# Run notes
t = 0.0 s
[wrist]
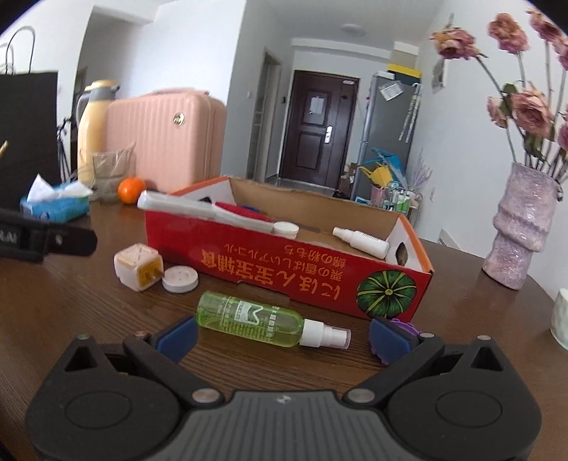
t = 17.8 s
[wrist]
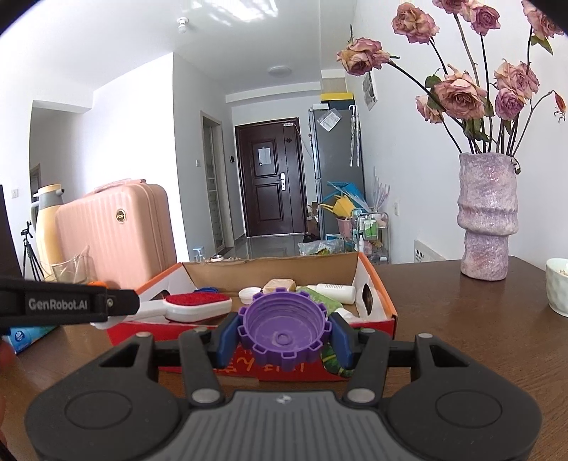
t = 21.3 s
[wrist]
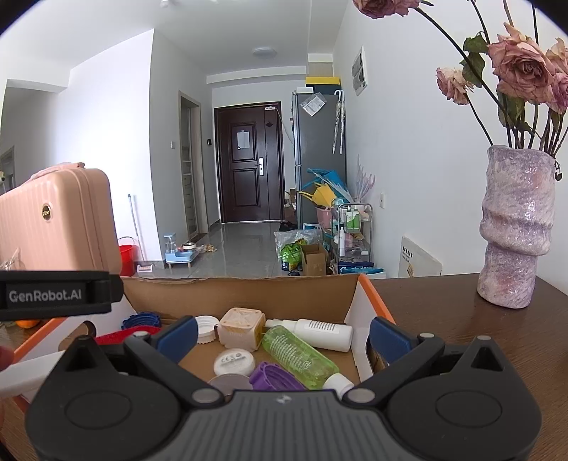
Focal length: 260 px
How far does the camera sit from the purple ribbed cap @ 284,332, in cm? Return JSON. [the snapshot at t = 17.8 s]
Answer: {"estimate_cm": 13.4}
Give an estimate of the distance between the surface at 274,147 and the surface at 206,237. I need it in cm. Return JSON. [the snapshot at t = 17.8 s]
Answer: {"estimate_cm": 218.3}
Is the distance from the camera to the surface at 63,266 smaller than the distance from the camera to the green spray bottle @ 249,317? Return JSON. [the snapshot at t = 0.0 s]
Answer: {"estimate": false}
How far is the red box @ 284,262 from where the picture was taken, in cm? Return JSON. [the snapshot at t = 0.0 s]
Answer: {"estimate_cm": 25.9}
